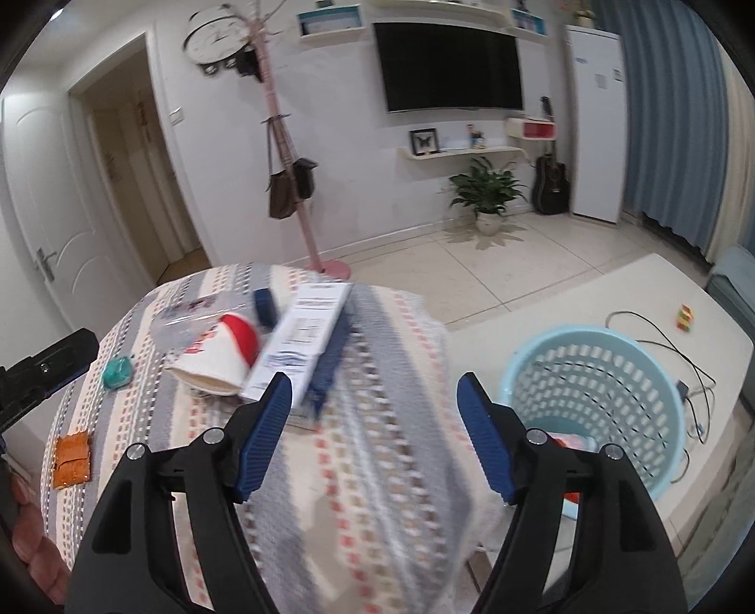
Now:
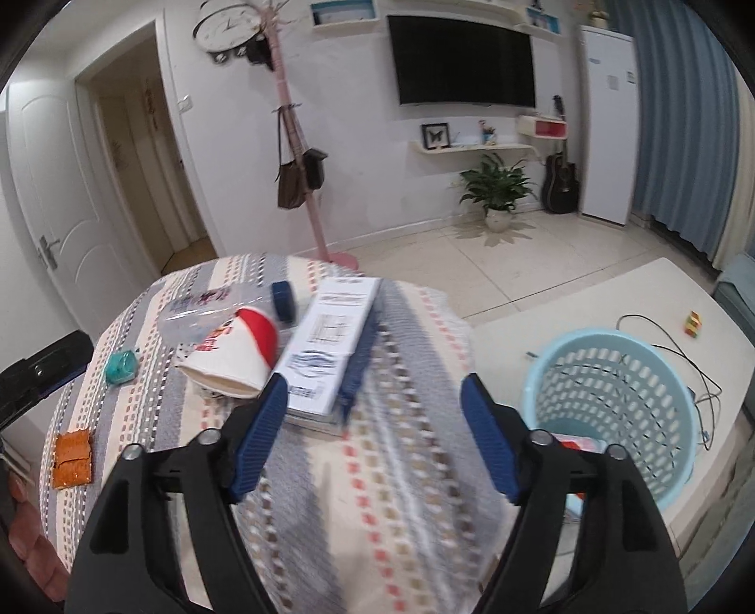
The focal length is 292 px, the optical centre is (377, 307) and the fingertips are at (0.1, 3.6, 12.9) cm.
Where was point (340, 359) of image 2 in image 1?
[310, 358]
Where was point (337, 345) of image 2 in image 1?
[309, 346]
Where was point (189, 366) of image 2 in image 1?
[178, 367]
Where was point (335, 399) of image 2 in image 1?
[305, 395]
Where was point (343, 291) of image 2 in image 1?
[316, 296]
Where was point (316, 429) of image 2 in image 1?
[290, 423]
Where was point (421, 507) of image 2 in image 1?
[386, 497]
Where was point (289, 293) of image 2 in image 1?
[270, 300]
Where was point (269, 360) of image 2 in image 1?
[249, 360]
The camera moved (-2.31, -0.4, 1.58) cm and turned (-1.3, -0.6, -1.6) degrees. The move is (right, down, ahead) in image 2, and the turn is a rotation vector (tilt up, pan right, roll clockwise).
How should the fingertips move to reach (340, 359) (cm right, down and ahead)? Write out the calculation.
Same point in image 1: (310, 358)
Lens distortion: small
Corrected for the turn = (310, 358) rotated by (1.3, 0.6, 1.6) degrees = (312, 349)
Parallax in x = 312 - 340 = -28 px
Pixels from centre = 312 - 377 = -65 px
Depth = (focal length * move right - pixels from centre * move ahead) / parallax = (292 * (-2.31) - (-65) * 1.58) / (-28) = (-674.52 - (-102.7)) / (-28) = -571.82 / (-28) = 20.4 cm
Right of the camera = (x - centre x) * depth / focal length = (340 - 377) * 20.4 / 292 = -2.6 cm
Down from the camera = (y - centre y) * depth / focal length = (359 - 307) * 20.4 / 292 = 3.6 cm
Offset = (right, down, depth) - fingertips = (-2.6, 3.6, 20.4) - (0.1, 3.6, 12.9) = (-2.7, 0.0, 7.5) cm
Between the fingers? no
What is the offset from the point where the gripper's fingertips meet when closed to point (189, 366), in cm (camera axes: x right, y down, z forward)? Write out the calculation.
Same point in image 1: (178, 367)
Lens distortion: too large to triangulate
Depth: about 19.1 cm
Right of the camera: about -14.8 cm
Down from the camera: about 4.6 cm
Offset = (right, down, depth) - fingertips = (-14.8, 4.6, 19.1) - (0.1, 3.6, 12.9) = (-14.9, 1.0, 6.2) cm
Between the fingers? no
